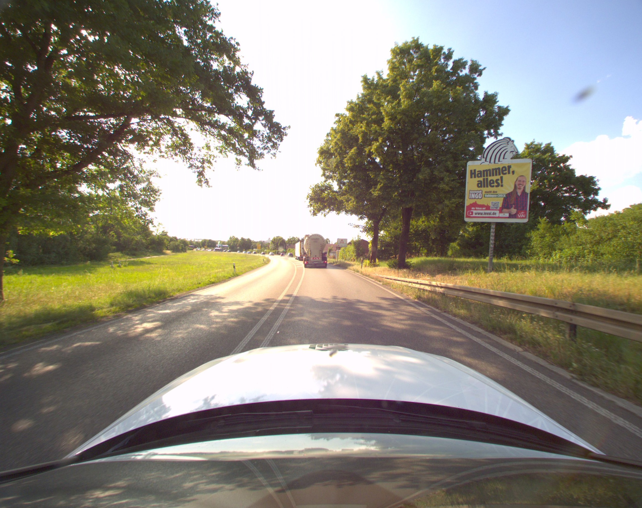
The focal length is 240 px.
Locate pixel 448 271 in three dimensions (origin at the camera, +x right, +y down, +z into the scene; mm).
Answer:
(6097, 932, 11903)

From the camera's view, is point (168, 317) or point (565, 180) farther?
point (565, 180)

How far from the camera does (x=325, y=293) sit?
30.8 feet

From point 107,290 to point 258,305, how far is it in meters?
7.42

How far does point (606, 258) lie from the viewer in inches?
661

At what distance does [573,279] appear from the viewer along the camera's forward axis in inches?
232

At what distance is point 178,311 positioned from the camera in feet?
21.7

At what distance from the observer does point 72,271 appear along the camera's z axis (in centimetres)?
2666

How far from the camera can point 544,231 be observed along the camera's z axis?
80.8ft

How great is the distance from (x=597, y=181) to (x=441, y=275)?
3323cm

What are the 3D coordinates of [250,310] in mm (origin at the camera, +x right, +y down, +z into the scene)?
(-2060, 1563, 6621)

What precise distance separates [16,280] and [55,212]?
18.5 m

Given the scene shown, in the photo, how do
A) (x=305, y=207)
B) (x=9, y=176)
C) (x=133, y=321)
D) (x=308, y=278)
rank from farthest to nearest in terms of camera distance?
(x=305, y=207) → (x=308, y=278) → (x=9, y=176) → (x=133, y=321)

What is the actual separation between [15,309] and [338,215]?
65.7 ft

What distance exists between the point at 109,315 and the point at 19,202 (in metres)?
4.30

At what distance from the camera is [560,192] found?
30.0 metres

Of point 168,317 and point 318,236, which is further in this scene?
point 318,236

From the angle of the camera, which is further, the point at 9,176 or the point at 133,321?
the point at 9,176

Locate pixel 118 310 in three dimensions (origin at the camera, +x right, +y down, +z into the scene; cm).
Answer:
(-617, 170, 716)

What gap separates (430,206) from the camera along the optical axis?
15.0 meters

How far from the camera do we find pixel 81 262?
40.0 meters

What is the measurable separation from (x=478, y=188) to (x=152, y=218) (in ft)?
51.7

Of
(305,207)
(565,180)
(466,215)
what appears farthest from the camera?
(565,180)
